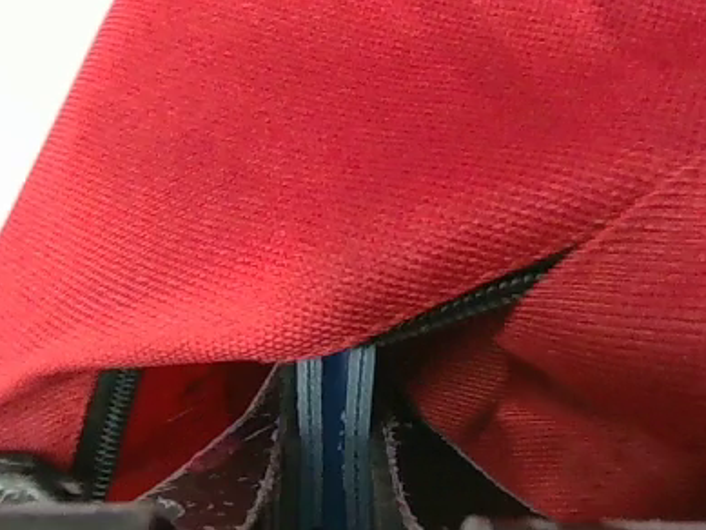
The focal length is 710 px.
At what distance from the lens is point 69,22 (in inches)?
30.88

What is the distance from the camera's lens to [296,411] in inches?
4.30

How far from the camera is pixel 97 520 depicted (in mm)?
34

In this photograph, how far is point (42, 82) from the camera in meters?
0.768

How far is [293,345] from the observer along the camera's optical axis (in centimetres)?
8.8

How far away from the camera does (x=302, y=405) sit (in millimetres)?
109

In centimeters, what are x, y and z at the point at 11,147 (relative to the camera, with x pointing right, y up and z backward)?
(-36.0, 12.4, -75.1)

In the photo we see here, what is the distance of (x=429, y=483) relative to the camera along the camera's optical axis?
84mm

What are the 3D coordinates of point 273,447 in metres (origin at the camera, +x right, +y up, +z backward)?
(-0.011, -0.025, -0.095)

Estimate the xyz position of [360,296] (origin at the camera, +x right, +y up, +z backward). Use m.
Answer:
(0.001, -0.004, -0.088)

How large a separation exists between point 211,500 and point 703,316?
0.202ft

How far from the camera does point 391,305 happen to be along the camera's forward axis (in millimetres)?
88

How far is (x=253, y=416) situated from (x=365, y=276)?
32 mm

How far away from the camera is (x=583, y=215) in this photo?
8.7 centimetres
